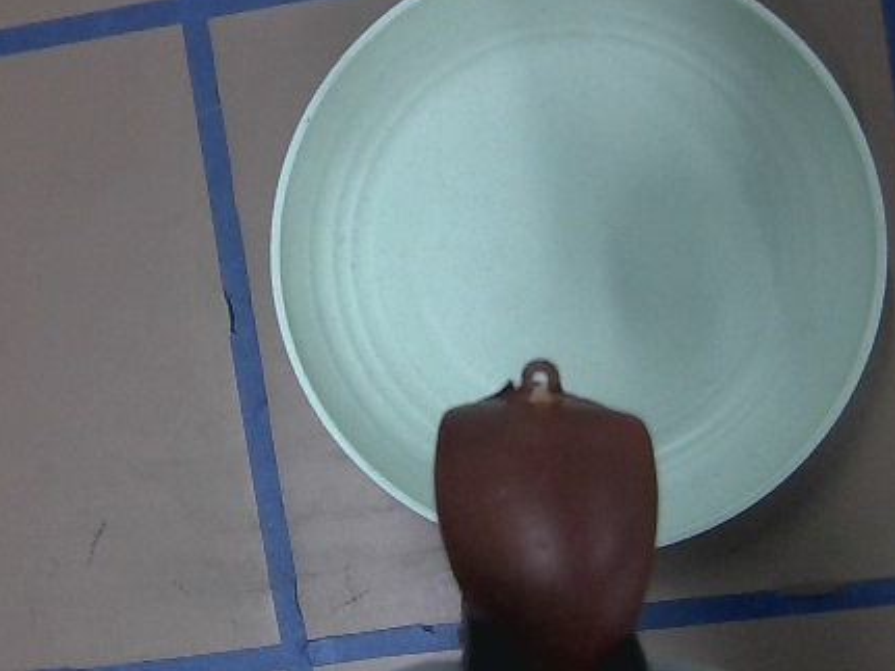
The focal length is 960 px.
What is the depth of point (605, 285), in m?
0.336
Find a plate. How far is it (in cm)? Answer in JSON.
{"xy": [580, 158], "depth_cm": 33.5}
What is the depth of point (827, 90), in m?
0.302
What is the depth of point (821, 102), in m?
0.309
